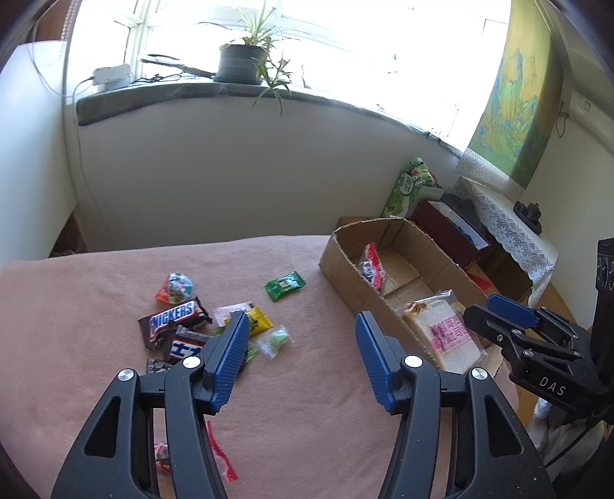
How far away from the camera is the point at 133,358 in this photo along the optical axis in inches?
6.70

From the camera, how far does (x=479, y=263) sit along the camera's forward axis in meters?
1.191

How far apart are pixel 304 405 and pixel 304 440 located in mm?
35

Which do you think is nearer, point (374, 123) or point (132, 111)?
point (132, 111)

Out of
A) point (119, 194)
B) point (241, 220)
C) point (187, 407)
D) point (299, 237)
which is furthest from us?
point (241, 220)

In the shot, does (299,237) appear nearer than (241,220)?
Yes

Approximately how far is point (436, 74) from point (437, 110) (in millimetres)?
347

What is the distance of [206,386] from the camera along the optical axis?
0.215ft

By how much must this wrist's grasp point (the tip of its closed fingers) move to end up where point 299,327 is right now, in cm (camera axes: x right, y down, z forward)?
(-0.3, 4.3, 11.8)

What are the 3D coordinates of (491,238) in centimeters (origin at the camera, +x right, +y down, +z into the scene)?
(95.0, -8.6, 90.9)

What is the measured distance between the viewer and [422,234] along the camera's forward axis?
1.110ft

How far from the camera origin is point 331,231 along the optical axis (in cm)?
96.5

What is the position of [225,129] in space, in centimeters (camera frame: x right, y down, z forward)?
(-20.3, -33.0, 53.7)

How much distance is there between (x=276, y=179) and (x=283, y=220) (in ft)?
0.549

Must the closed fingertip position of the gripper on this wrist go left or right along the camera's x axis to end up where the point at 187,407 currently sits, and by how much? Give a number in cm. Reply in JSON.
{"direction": "left", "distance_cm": 3.2}

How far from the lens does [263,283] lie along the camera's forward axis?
28.2 cm

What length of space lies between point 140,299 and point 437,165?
1151 millimetres

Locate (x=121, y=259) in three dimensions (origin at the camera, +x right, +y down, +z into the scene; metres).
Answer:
(-0.239, 0.005, 0.245)

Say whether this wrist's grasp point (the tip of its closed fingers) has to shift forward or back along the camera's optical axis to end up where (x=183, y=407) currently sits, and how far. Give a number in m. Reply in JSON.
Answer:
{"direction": "back", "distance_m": 0.080}

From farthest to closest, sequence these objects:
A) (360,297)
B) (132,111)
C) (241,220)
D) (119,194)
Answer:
1. (241,220)
2. (119,194)
3. (132,111)
4. (360,297)

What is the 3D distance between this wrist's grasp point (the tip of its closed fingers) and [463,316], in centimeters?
12.7

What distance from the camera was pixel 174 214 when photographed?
0.641 meters

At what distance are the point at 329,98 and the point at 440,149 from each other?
59.5cm

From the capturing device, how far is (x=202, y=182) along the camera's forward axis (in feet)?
2.007

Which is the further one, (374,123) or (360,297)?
(374,123)

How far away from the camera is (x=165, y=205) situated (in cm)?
60.7

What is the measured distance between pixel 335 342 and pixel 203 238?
0.641 metres
